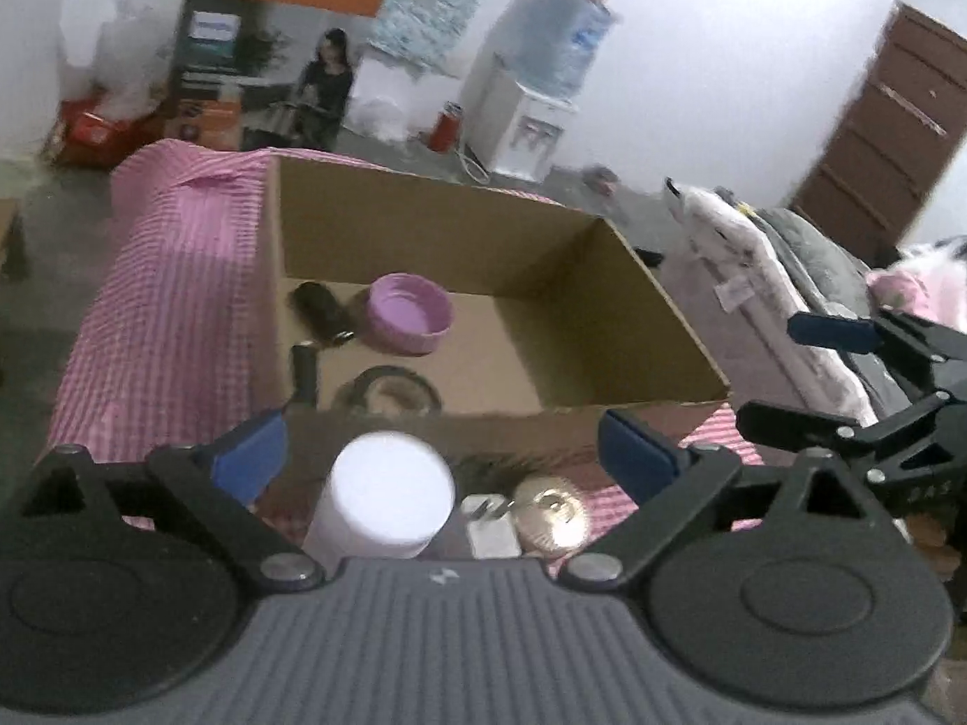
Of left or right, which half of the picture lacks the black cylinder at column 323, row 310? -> right
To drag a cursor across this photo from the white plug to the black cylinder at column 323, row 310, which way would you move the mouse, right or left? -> left
